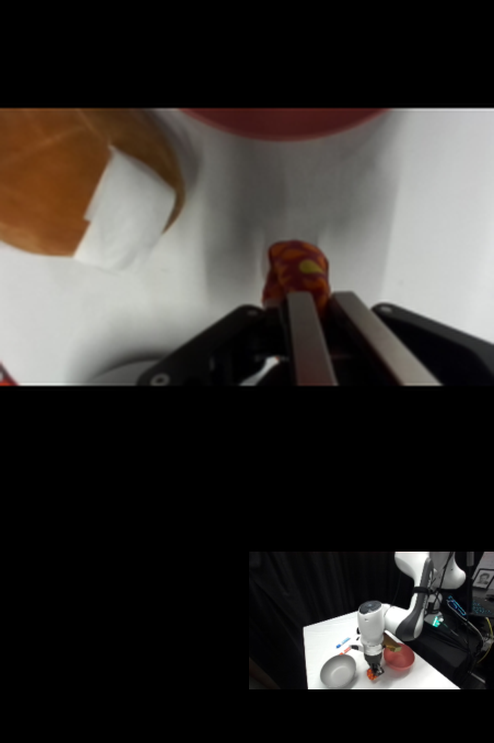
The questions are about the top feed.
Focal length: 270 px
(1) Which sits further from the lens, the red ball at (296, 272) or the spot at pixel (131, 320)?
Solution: The spot at pixel (131, 320)
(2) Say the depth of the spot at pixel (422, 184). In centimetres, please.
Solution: 17.7 cm
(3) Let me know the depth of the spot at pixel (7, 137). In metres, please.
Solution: 0.089 m
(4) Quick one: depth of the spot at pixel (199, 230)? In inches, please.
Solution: 7.2 in
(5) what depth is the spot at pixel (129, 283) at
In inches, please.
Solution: 7.6 in
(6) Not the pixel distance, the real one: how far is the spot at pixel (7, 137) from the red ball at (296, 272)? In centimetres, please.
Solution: 12.2 cm
